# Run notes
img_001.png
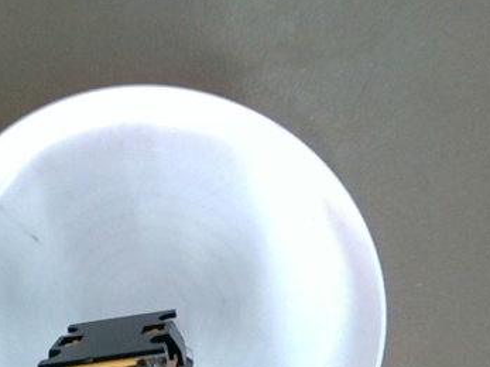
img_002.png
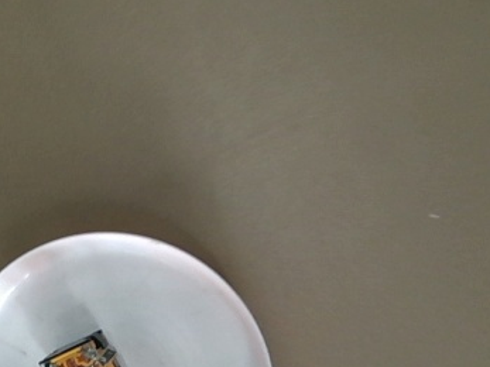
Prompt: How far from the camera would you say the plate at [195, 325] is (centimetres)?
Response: 30.4

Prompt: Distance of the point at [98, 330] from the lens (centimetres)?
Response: 29.9

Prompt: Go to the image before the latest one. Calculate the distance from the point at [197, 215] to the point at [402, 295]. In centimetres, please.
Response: 9.2

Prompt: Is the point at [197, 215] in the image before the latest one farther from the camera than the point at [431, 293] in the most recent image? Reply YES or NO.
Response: NO.

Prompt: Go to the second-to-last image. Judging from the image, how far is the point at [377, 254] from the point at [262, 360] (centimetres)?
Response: 6.4

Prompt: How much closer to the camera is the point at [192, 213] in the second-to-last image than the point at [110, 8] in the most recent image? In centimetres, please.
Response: 9.8

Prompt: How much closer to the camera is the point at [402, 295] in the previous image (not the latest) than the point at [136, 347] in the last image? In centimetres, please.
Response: 7.2

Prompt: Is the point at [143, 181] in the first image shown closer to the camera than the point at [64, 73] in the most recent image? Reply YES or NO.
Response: YES.

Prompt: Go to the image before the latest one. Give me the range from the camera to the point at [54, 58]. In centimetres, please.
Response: 21.3

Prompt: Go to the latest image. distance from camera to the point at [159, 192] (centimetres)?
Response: 31.2

